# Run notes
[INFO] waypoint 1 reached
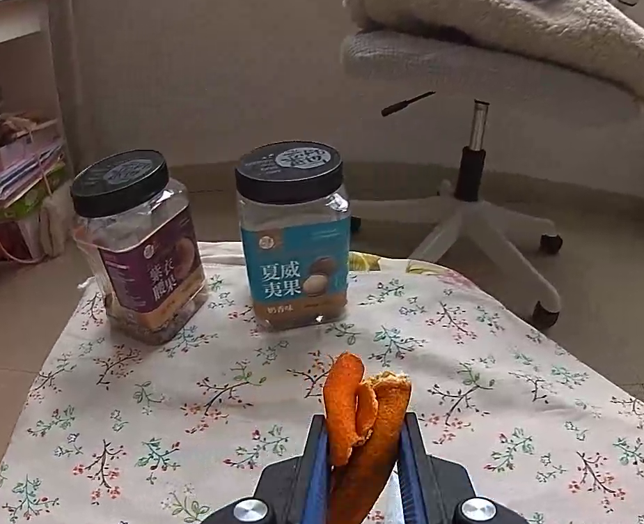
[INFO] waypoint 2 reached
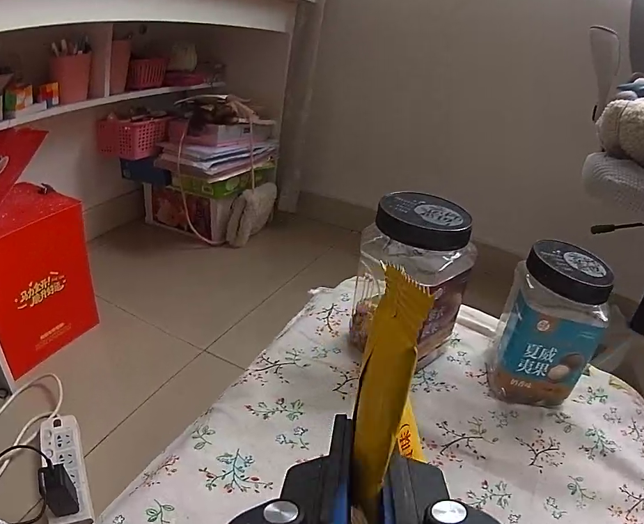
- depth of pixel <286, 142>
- 131.9 centimetres
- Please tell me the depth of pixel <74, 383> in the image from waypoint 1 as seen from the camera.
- 35.7 centimetres
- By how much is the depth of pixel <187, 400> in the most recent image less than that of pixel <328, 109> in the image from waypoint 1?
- 46.9 centimetres
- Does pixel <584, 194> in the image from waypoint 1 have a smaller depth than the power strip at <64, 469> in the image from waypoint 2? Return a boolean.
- false
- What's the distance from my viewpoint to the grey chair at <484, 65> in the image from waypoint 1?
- 52.0 centimetres
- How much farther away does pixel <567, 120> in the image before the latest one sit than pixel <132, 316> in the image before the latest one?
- 16.0 centimetres
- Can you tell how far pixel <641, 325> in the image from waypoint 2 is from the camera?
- 76.1 centimetres
